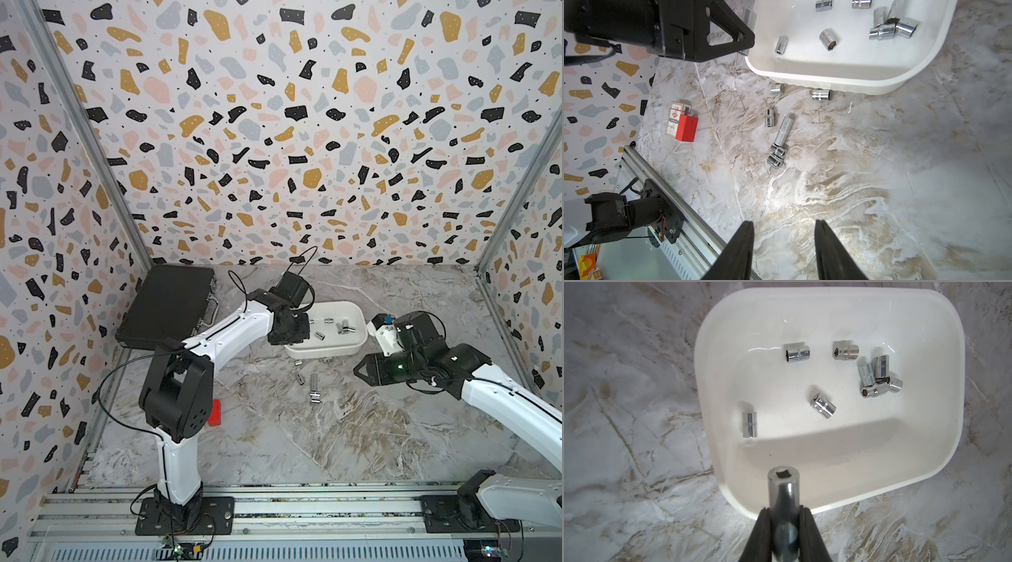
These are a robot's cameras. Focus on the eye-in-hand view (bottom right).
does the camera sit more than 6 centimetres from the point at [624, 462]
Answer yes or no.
yes
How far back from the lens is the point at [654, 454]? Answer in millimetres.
161 millimetres
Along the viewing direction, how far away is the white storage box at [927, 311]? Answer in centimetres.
14.1 centimetres
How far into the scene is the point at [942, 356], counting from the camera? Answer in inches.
6.2 inches
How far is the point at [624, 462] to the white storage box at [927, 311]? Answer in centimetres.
31.7 centimetres
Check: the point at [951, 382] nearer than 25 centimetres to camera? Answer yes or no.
yes
